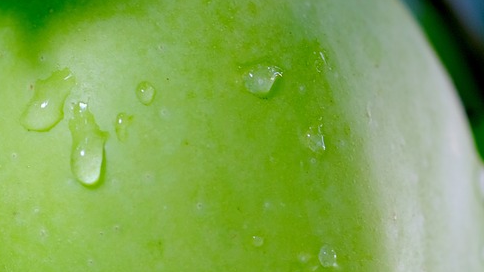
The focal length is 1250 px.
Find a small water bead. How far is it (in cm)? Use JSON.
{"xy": [86, 145], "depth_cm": 15.1}
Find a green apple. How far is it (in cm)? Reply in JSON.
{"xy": [203, 213], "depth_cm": 14.9}
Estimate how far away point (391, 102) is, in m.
0.162
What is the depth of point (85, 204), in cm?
15.0
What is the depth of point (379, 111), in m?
0.160
